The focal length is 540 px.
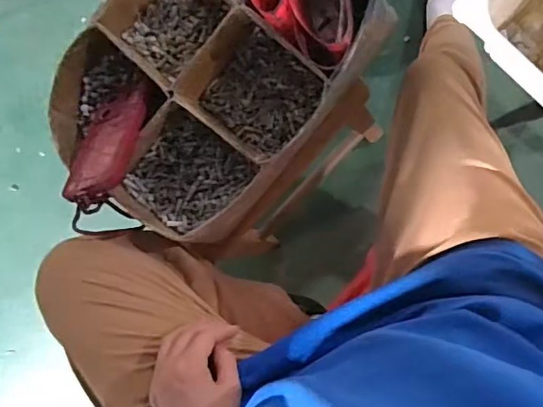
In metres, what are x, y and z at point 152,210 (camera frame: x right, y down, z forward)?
(-0.137, 0.006, 0.651)

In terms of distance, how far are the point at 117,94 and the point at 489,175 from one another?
456mm

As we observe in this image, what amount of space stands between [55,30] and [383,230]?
0.960 m

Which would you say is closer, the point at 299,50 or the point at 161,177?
the point at 299,50

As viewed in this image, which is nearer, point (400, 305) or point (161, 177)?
point (400, 305)

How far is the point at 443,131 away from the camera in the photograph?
1.754 ft

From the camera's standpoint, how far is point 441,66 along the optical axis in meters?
0.601

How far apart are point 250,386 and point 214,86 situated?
360mm

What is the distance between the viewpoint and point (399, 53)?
0.999 meters

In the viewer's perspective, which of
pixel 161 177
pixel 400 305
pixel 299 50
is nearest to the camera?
pixel 400 305

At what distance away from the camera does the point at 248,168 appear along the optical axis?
622 millimetres

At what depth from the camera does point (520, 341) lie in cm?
37.1

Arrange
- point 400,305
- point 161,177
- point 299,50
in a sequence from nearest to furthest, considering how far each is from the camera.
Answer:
point 400,305 → point 299,50 → point 161,177

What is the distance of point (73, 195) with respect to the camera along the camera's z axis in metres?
0.590

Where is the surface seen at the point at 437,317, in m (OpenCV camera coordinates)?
(0.135, 0.091, 0.429)

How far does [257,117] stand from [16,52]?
79.1cm

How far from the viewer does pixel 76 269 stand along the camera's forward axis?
23.06 inches

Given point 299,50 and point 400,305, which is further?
point 299,50

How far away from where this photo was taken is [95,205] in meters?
0.614

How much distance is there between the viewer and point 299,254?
117.1 cm

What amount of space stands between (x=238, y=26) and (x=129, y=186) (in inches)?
9.03

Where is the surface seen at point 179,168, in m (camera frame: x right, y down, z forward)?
(-0.109, -0.044, 0.668)

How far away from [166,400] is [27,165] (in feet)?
2.952
